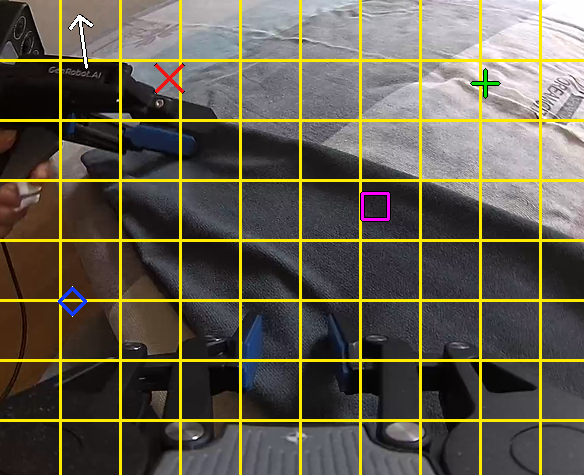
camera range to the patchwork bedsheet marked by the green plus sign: 279mm
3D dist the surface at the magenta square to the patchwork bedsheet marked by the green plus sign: 189mm
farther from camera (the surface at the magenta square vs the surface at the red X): the surface at the red X
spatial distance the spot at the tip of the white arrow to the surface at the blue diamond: 1092mm
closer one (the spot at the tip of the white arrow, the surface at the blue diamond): the surface at the blue diamond
